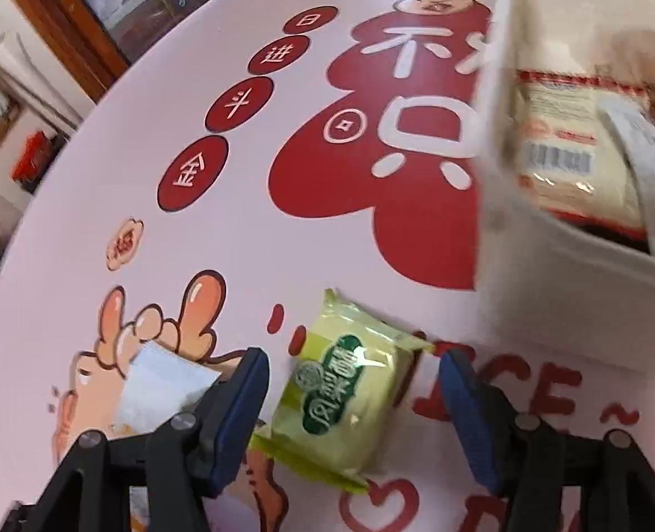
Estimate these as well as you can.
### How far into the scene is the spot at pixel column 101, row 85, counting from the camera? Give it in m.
~0.809m

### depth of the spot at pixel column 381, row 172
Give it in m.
~0.164m

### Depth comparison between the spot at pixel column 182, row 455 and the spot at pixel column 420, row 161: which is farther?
the spot at pixel column 420, row 161

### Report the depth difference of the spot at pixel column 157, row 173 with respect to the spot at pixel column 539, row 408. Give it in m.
~0.120m

